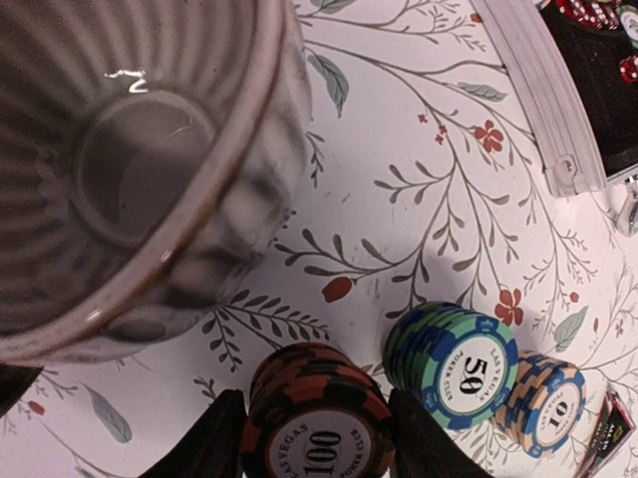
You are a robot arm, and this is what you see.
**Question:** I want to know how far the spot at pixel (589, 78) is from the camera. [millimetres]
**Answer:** Maybe 128 millimetres.

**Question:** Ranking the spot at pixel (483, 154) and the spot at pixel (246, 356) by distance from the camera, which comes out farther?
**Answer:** My answer is the spot at pixel (483, 154).

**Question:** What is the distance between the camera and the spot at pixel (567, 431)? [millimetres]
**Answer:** It's 100 millimetres away.

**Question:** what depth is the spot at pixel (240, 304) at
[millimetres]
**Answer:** It's 110 millimetres away.

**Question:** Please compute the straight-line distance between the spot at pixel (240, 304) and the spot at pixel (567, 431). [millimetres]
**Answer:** That's roughly 146 millimetres.

